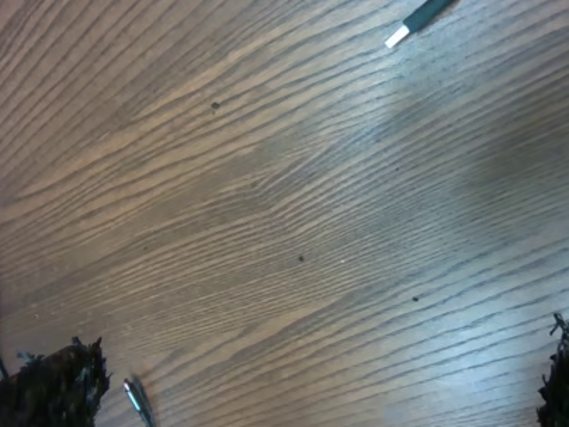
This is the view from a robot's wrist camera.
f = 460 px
Please tell me the depth of the surface at (x=136, y=55) as seen from the camera. Give it in metres. A rough figure will do.
0.29 metres
dist the surface at (x=371, y=61) to the surface at (x=509, y=16) in metres? A rough figure will do.
0.07 metres
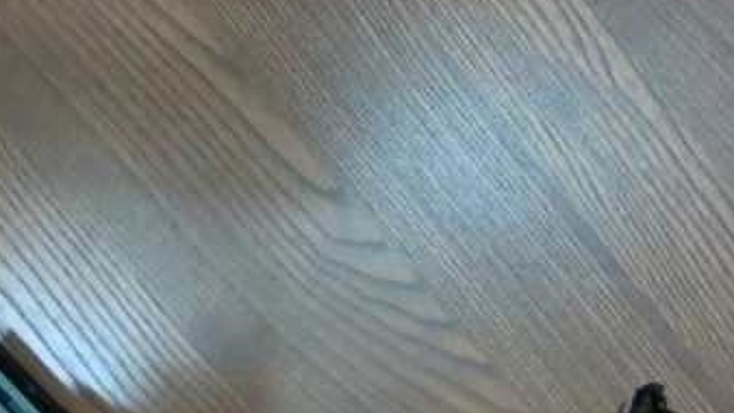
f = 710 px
Please tell me the depth of the surface at (x=596, y=377) as seen from the camera. Give it in metres. A rough figure will do.
0.42 metres
dist the surface at (x=51, y=340) to the surface at (x=266, y=240) in metres? A rough figure will do.
0.14 metres
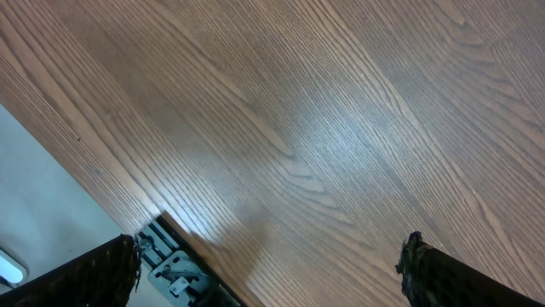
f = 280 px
Please tell me the depth of the surface at (x=300, y=246) as seen from the camera. Give it in metres. A rough figure will do.
0.41 metres
dist the surface at (x=261, y=76) to the surface at (x=358, y=287) in metres? A rough figure will do.
0.34 metres
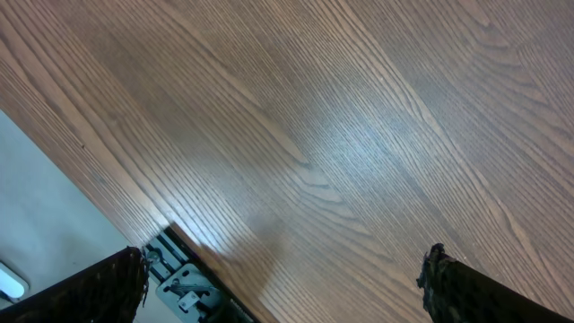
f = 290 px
Please tell me the depth of the surface at (x=83, y=21) as seen from the camera. Give it in metres. A rough figure will do.
0.36 metres
dist the surface at (x=457, y=106) to the surface at (x=83, y=21) in metres? A rough figure will do.
0.49 metres
